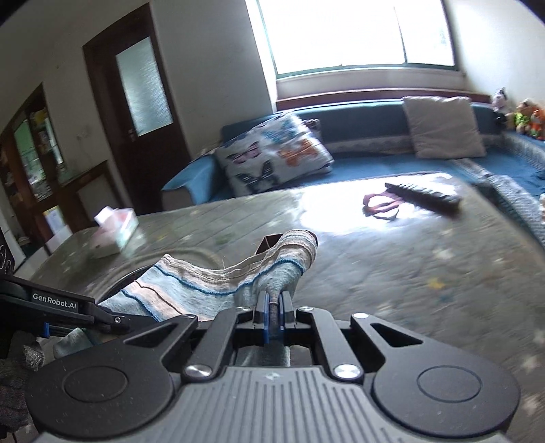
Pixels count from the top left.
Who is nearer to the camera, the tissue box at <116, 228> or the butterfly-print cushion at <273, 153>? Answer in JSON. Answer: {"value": "tissue box"}
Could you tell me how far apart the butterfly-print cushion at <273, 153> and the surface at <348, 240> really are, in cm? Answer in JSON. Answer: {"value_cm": 119.7}
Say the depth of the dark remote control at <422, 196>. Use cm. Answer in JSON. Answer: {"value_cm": 40.0}
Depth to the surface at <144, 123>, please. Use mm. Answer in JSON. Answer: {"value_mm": 2170}
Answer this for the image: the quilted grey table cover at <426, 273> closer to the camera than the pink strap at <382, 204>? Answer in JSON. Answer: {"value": true}
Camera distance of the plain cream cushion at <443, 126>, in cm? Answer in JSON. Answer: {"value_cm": 134.8}
